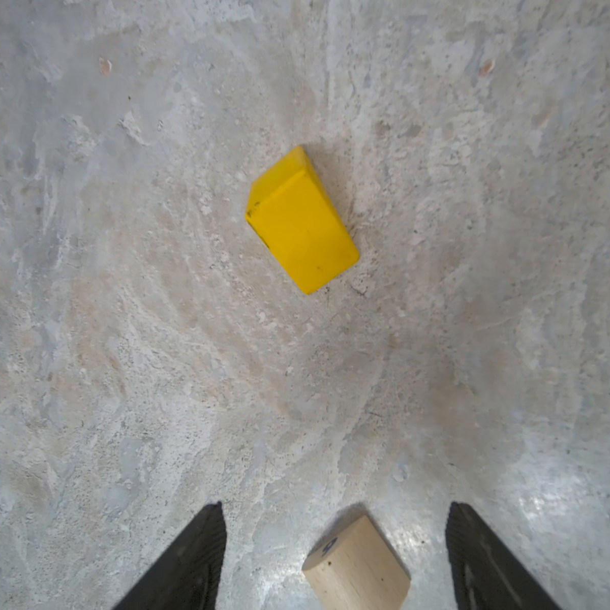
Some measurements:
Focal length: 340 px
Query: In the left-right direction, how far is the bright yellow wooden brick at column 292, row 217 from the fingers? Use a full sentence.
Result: Seen from the wrist camera, the bright yellow wooden brick at column 292, row 217 is offset from the fingertips by 0.014 metres to the left.
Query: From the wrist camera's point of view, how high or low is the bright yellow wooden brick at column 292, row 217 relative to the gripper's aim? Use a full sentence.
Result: The up/down move of the end effector in its own frame that lines it up with the bright yellow wooden brick at column 292, row 217 is 0.064 metres up.
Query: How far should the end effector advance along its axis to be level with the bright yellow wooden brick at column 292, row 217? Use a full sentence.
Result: Depth-wise, along the approach, the bright yellow wooden brick at column 292, row 217 lies in front of the fingers by 0.075 metres.
